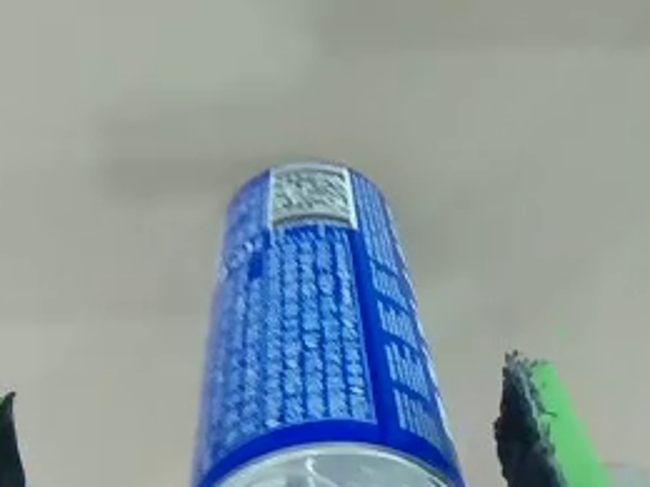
the surface at (418, 216) observed depth (meters): 0.273
the surface at (418, 340) or the surface at (411, 81) nearer camera: surface at (418, 340)
sensor-to-surface at (456, 101) distance (meters): 0.258
camera range to the surface at (183, 66) (meters): 0.249
range to the surface at (23, 81) (meters): 0.248
the surface at (131, 463) depth value (meters): 0.308
distance the surface at (23, 81) to the surface at (418, 216) (meters): 0.126
d(the surface at (418, 340), the surface at (411, 81)) (meters): 0.095
